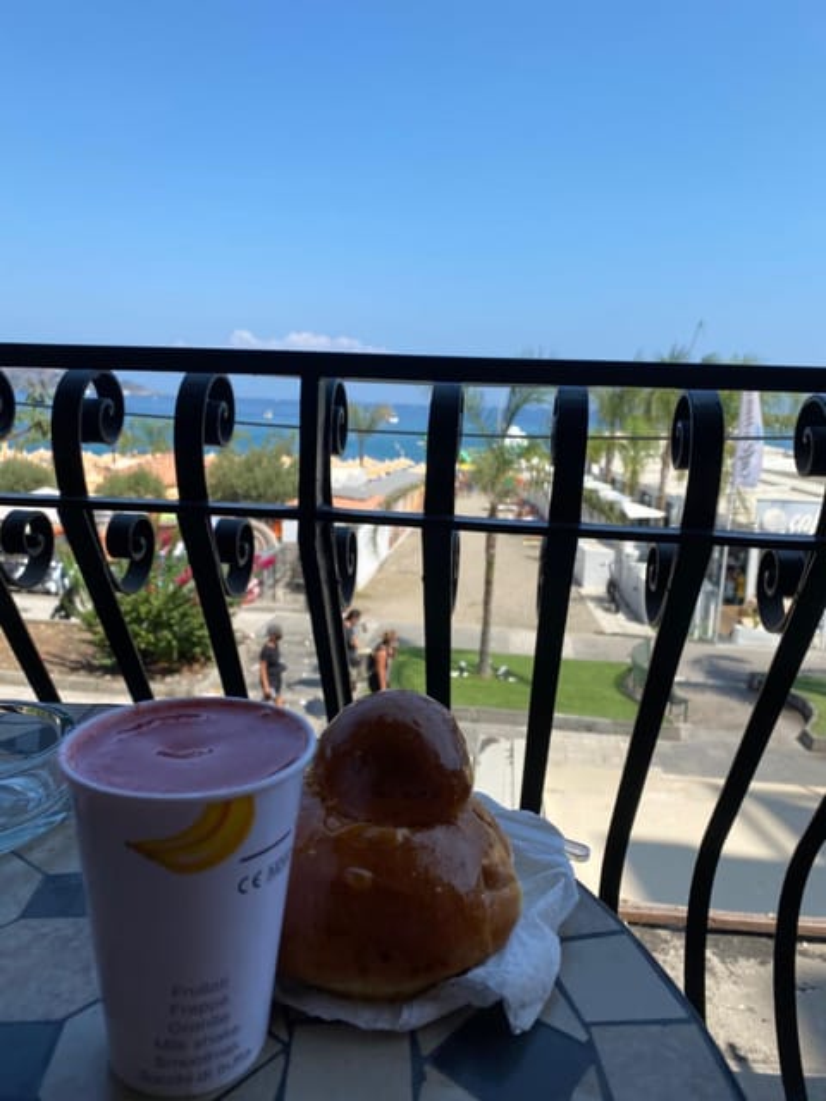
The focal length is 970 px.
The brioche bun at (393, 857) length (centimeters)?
11.1

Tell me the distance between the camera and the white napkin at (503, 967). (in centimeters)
34.8

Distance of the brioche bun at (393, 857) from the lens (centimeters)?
34.9

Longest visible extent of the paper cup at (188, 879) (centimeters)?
11.9

